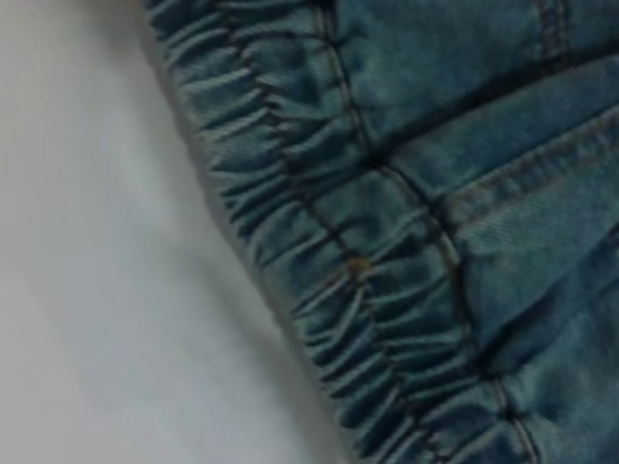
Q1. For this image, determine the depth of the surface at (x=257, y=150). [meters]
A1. 0.219 meters

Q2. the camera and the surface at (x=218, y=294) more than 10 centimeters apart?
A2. yes

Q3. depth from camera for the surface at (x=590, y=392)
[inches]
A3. 10.0 inches

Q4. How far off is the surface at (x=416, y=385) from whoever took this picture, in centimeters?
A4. 22.8 centimeters

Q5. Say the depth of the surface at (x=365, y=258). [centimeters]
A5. 21.8 centimeters

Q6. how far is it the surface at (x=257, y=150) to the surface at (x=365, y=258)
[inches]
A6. 1.5 inches

